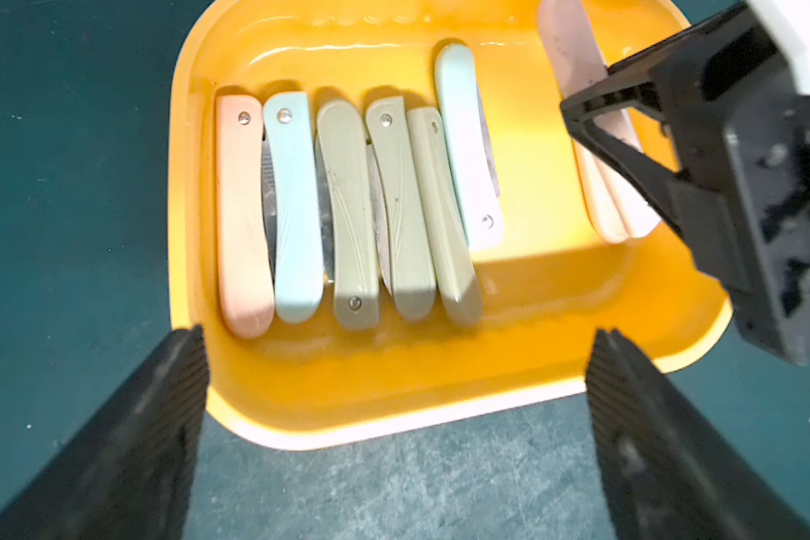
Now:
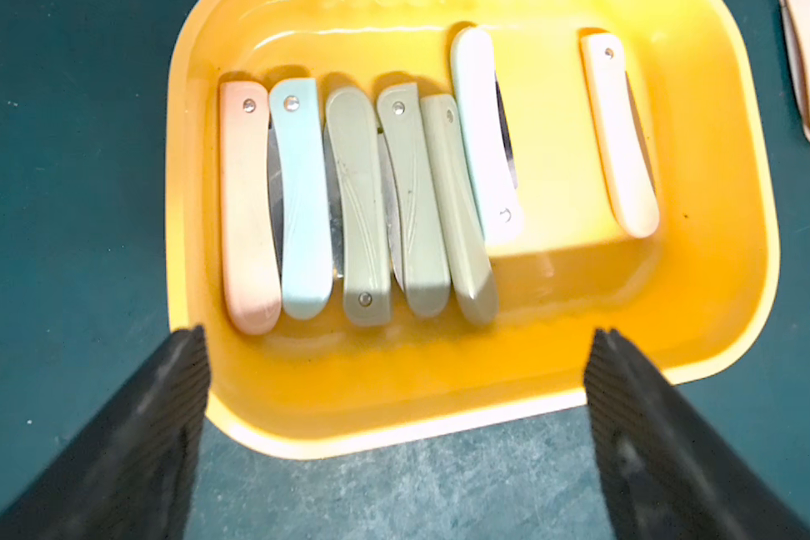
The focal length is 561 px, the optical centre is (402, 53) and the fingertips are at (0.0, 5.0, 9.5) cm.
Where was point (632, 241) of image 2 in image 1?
[609, 246]
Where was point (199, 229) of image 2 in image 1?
[196, 236]
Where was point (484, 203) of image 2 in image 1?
[468, 211]
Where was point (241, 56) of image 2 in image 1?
[236, 71]
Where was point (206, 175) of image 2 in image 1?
[202, 184]
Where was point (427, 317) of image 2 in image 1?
[414, 319]
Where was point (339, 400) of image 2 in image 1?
[331, 397]
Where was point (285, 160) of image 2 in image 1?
[278, 170]
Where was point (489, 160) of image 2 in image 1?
[472, 170]
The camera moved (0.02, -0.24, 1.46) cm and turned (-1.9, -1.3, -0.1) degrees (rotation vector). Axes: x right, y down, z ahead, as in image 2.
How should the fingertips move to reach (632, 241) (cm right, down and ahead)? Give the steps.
Match in image 1: (609, 246)
Lens distortion: small
Without the rotation = (609, 246) rotated by (1.9, 1.3, 0.1) degrees = (621, 227)
Shift in y = 227 - 241 = -14 px
Pixels from centre = 227 - 53 = 174 px
Depth = (focal length * move down - pixels from centre * move ahead) / shift = (561 * (-0.24) - 174 * 1.46) / (-14) = (-134.64 - 254.04) / (-14) = -388.68 / (-14) = 27.8 cm
Right of the camera ~ 11.5 cm
Down from the camera ~ 8.7 cm
From the fingertips = (right, down, depth) - fingertips = (11.5, 8.7, 27.8) - (0.0, 5.0, 9.5) = (11.5, 3.7, 18.3) cm
Would the fingertips close on that exact spot? no
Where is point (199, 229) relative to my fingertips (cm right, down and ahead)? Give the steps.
Match in image 1: (196, 236)
Lens distortion: small, but non-square pixels can throw off triangulation
Estimated depth ~ 20.7 cm
Right of the camera ~ -7.5 cm
Down from the camera ~ 6.1 cm
From the fingertips = (right, down, depth) - fingertips = (-7.5, 6.1, 20.7) - (0.0, 5.0, 9.5) = (-7.5, 1.1, 11.2) cm
Would the fingertips close on that exact spot? no
